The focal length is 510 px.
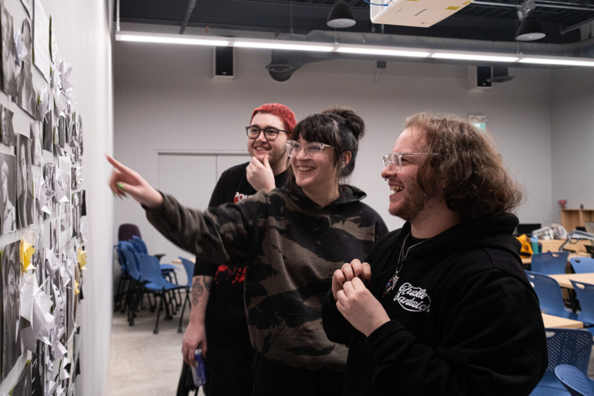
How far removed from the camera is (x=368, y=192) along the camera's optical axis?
386 inches

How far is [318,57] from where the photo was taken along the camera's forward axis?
8336 mm

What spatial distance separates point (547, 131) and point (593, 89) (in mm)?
1244

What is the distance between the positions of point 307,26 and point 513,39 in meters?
3.75

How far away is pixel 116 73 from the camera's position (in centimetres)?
857

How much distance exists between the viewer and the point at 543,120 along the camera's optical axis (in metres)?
10.8

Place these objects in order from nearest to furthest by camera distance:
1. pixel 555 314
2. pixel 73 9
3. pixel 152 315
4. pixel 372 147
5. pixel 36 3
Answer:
pixel 36 3, pixel 73 9, pixel 555 314, pixel 152 315, pixel 372 147

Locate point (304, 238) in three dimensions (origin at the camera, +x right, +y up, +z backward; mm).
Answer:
(24, -120, -1524)

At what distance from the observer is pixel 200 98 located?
8.96 metres

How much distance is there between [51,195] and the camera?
3.16ft

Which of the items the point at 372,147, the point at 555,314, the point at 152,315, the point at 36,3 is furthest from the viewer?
the point at 372,147

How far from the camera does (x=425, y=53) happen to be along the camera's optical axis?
6.79 m

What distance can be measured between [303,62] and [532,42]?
164 inches

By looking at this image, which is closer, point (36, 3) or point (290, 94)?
point (36, 3)

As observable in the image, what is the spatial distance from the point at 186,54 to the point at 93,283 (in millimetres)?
7343

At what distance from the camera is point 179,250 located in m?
8.90

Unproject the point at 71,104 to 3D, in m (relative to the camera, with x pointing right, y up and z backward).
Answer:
(-0.57, 0.24, -1.29)

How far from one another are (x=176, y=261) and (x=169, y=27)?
4.39m

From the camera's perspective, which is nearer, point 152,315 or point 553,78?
point 152,315

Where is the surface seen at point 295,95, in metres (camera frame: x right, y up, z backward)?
(-0.03, 1.92, -9.48)

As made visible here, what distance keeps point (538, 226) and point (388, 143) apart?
130 inches

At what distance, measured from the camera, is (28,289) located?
2.45 ft

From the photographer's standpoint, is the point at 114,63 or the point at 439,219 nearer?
the point at 439,219
